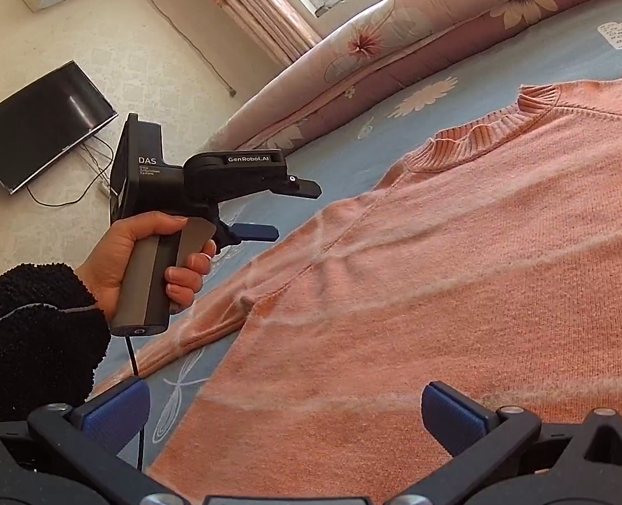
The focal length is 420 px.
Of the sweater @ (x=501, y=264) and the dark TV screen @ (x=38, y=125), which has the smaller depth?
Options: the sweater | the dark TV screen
the sweater
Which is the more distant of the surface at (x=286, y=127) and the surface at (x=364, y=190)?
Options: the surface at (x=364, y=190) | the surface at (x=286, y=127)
the surface at (x=286, y=127)
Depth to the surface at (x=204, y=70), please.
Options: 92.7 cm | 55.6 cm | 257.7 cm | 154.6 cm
257.7 cm
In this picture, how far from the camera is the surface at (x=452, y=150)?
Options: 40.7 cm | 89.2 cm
40.7 cm
